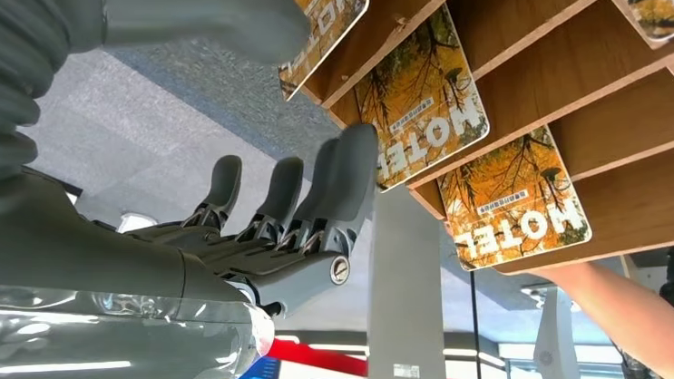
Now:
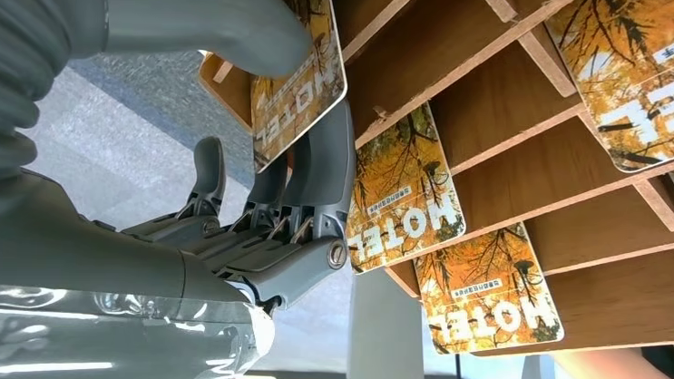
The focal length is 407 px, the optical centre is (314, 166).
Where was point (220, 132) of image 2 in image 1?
[235, 96]
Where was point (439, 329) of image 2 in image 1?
[465, 246]
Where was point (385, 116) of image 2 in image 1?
[404, 22]
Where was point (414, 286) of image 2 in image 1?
[439, 208]
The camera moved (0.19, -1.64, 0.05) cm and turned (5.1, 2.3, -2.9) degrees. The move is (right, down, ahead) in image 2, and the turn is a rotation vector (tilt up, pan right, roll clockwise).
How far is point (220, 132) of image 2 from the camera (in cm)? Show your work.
Same point in image 1: (235, 96)
Lens distortion: small
Without the rotation = (235, 96) rotated by (-5.1, -2.3, 2.9) degrees = (222, 128)
Shift in y = 128 - 132 = -4 px, too small to triangulate
Depth ≈ 125.0 cm
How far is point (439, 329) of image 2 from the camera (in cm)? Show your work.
Same point in image 1: (465, 246)
Lens distortion: small
Without the rotation = (465, 246) rotated by (-5.1, -2.3, 2.9) degrees = (445, 290)
Shift in y = 290 - 329 = -39 px
Pixels from centre = 290 - 166 = 124 px
Depth = (focal length × move down - pixels from centre × move ahead) / shift = (407 × (-1.64) - 124 × 0.05) / (-39) = (-667.48 - 6.2) / (-39) = -673.68 / (-39) = 17.3 cm
